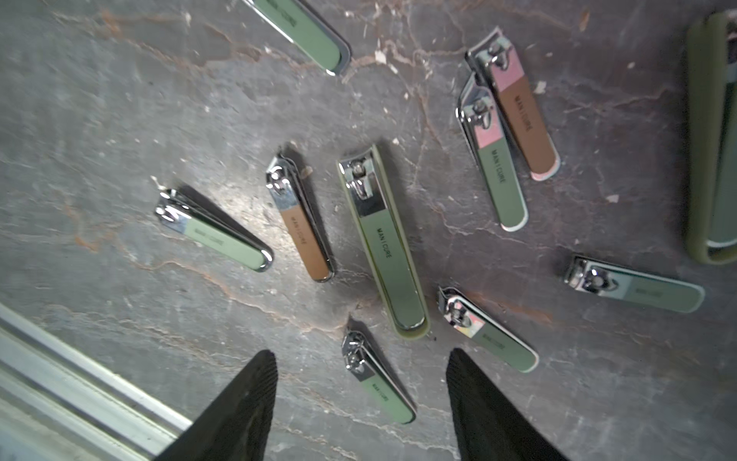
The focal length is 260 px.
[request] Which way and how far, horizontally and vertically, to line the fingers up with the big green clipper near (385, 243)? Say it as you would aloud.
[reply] one centimetre to the right / three centimetres up
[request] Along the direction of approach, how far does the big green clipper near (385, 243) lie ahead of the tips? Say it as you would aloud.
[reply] three centimetres
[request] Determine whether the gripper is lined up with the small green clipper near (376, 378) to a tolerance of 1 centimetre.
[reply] no
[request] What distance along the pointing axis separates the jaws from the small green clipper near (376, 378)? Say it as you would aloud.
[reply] two centimetres
